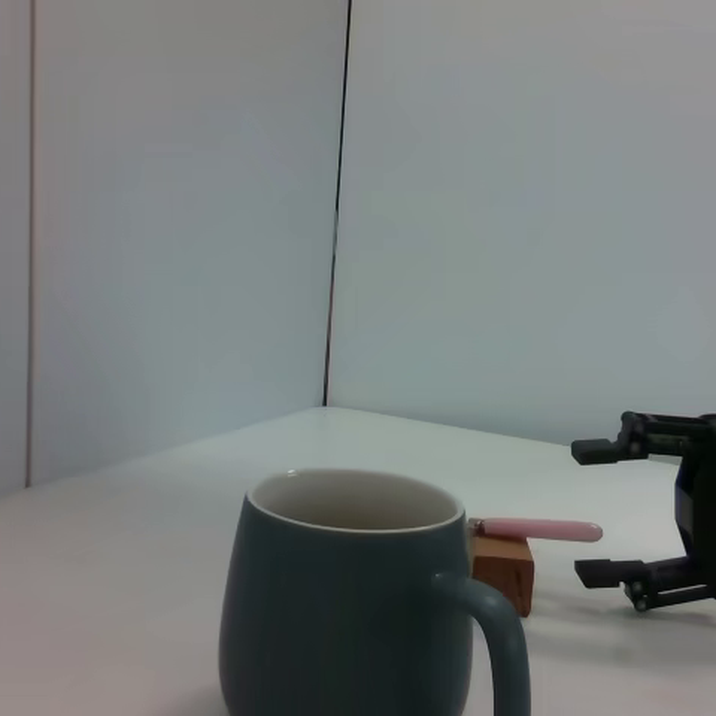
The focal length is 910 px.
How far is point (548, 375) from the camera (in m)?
0.856
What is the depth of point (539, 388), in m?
0.861
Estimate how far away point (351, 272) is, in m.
0.924
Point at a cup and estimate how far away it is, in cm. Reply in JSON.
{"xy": [351, 600], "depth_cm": 28.5}
